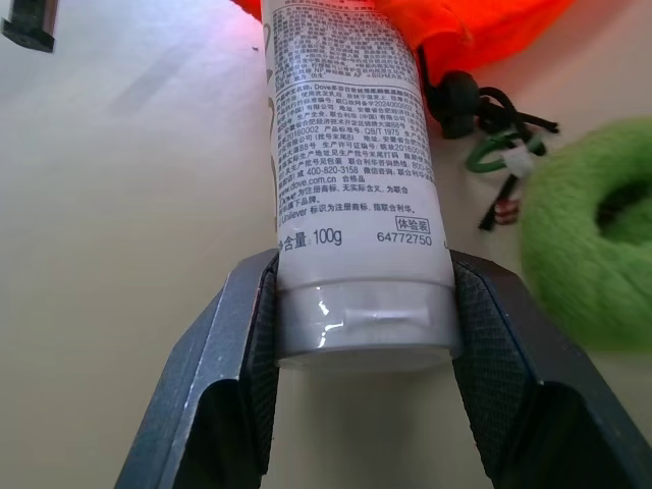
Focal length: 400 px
Of the two, the spot at pixel (x=41, y=15) and the spot at pixel (x=285, y=139), the one nearest the camera is the spot at pixel (x=285, y=139).
Of the spot at pixel (x=552, y=344) and the spot at pixel (x=472, y=141), the more distant from the viewpoint is the spot at pixel (x=472, y=141).
The spot at pixel (x=321, y=116) appears at a camera distance of 93 millimetres.
The camera sees the spot at pixel (x=358, y=76) at a depth of 100 millimetres.
Seen from the camera, the spot at pixel (x=384, y=17) lies at a depth of 113 millimetres.
